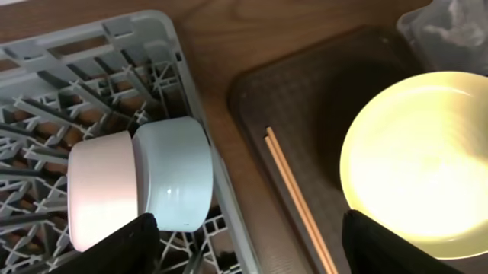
Would a gripper nudging the light blue bowl at (x=170, y=141) straight to the image's vertical midline push it right or left?
Options: left | right
right

If the wrist turned the camera away from the yellow plate at (x=414, y=156), would it be turning right or left?
Options: left | right
left

